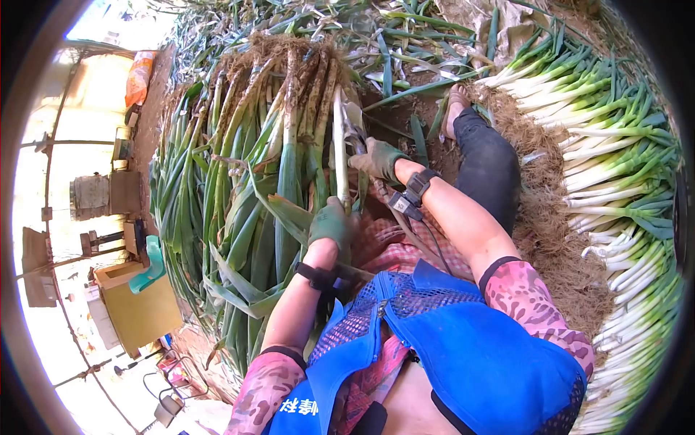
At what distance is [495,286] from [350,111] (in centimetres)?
53.9

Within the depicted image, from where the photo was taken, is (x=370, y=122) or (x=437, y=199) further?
(x=370, y=122)

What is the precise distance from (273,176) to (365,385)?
439 millimetres

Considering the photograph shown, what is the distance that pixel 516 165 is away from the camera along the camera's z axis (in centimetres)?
32.7

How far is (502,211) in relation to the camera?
347 mm

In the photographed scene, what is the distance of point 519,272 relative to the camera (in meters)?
0.218

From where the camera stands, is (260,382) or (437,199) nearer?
(260,382)

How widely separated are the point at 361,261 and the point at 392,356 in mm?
297

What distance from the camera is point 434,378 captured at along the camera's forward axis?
145 millimetres

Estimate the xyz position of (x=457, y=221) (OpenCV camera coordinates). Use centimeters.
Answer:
(16.9, -0.3, 32.9)

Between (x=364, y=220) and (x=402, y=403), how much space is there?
0.431 metres

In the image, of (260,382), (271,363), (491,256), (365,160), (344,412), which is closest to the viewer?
(344,412)

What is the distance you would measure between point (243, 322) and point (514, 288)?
1.749ft

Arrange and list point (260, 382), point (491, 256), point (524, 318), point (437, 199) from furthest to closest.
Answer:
point (437, 199)
point (491, 256)
point (260, 382)
point (524, 318)

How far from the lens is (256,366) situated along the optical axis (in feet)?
0.754

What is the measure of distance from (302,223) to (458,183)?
334 millimetres

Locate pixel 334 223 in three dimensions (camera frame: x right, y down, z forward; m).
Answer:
(-0.030, -0.001, 0.389)

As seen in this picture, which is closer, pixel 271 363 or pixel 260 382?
pixel 260 382

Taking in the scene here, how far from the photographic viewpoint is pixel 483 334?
0.552 feet

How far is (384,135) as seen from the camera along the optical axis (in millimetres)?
795

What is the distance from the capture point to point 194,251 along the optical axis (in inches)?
25.40

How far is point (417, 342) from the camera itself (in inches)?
7.15

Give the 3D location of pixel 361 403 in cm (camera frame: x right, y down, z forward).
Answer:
(0.8, 15.6, 14.6)
